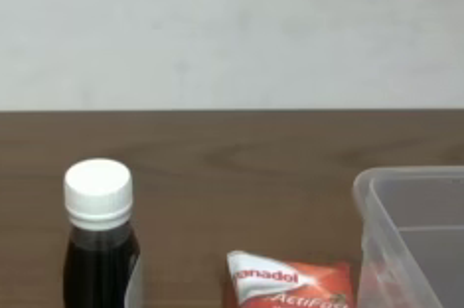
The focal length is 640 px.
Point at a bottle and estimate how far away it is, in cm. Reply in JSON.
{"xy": [103, 253], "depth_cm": 28.3}
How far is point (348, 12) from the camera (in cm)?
57.3
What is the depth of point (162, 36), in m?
0.58
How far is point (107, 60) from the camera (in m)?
0.59
